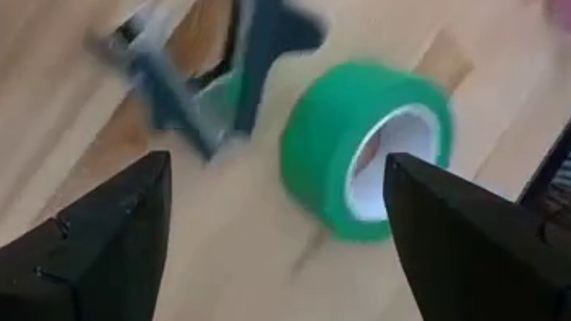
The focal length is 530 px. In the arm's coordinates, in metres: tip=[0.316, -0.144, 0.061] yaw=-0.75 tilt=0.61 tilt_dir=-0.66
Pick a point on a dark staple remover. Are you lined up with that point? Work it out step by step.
Dark staple remover: at (216, 75)
Spot straight below the gripper: (184, 125)
Gap right in the image ~ 0.010 m
Gap up in the image ~ 0.012 m
Image right, in the arm's axes = (cos(yaw), sin(yaw)) = (cos(-0.75), sin(-0.75)) = (0.732, -0.682)
Image up, in the arm's axes = (-sin(yaw), cos(yaw)) = (0.682, 0.732)
Move = gap right * image right + gap up * image up = 0.010 * (0.732, -0.682) + 0.012 * (0.682, 0.732) = (0.016, 0.002) m
New position = tip + move = (0.316, -0.144) + (0.016, 0.002) = (0.332, -0.142) m
Distance to move = sqrt(0.016**2 + 0.002**2) = 0.016 m
Lined up (within 0.02 m)? 0.016 < 0.02, so yes
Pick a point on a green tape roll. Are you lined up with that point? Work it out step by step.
Green tape roll: at (365, 145)
Spot straight below the gripper: (184, 125)
Gap right in the image ~ 0.067 m
Gap up in the image ~ -0.021 m
Image right, in the arm's axes = (cos(yaw), sin(yaw)) = (cos(-0.75), sin(-0.75)) = (0.732, -0.682)
Image up, in the arm's axes = (-sin(yaw), cos(yaw)) = (0.682, 0.732)
Move = gap right * image right + gap up * image up = 0.067 * (0.732, -0.682) + (-0.021) * (0.682, 0.732) = (0.035, -0.061) m
New position = tip + move = (0.316, -0.144) + (0.035, -0.061) = (0.351, -0.205) m
Distance to move = sqrt(0.035**2 + (-0.061)**2) = 0.070 m
Lined up (within 0.02 m)? 0.070 >= 0.02, so no
